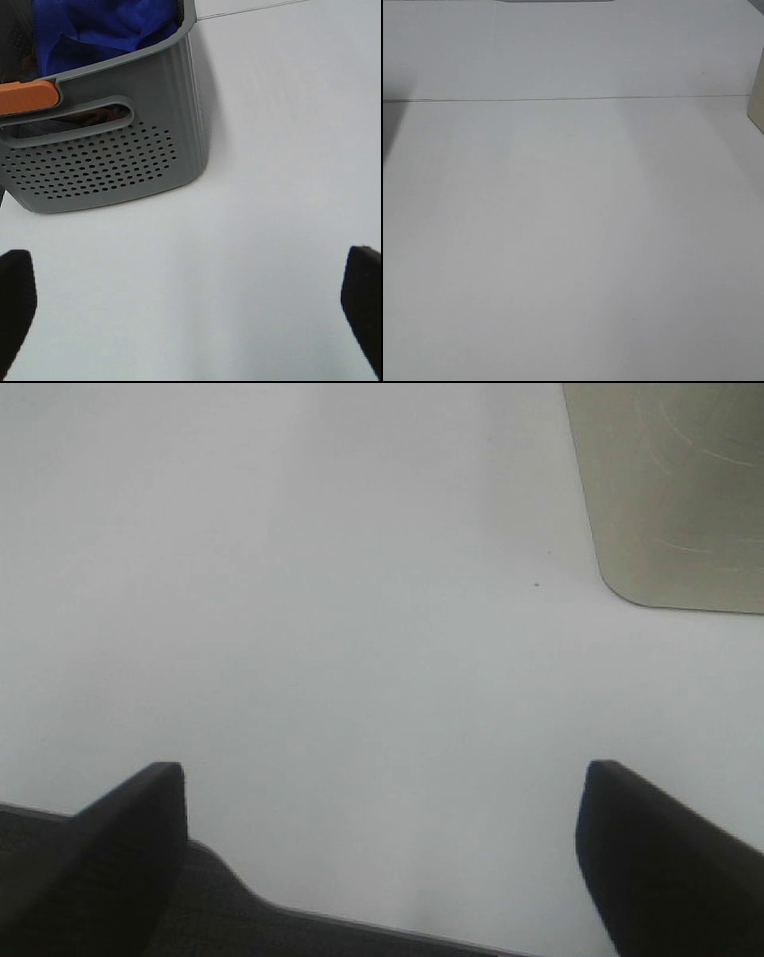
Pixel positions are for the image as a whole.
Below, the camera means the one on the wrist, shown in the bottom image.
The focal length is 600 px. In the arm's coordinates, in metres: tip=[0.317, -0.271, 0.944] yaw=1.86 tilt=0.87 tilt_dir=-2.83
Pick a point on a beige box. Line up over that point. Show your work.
Beige box: pixel (681, 490)
Spot straight below the gripper: (380, 915)
Offset right in the picture ≈ 0.166 m
Offset up in the picture ≈ 0.207 m
Picture right, in the arm's axes = (cos(yaw), sin(yaw)) = (cos(1.86), sin(1.86)) = (-0.285, 0.958)
Picture up, in the arm's axes = (-sin(yaw), cos(yaw)) = (-0.958, -0.285)
Move = offset right × picture right + offset up × picture up = 0.166 × (-0.285, 0.958) + 0.207 × (-0.958, -0.285) = (-0.246, 0.100) m
New position = tip + move = (0.317, -0.271) + (-0.246, 0.100) = (0.071, -0.171) m
Distance to move = √((-0.246)² + 0.100²) = 0.266 m
Already lined up (within 0.02 m)? 0.266 ≥ 0.02, so no
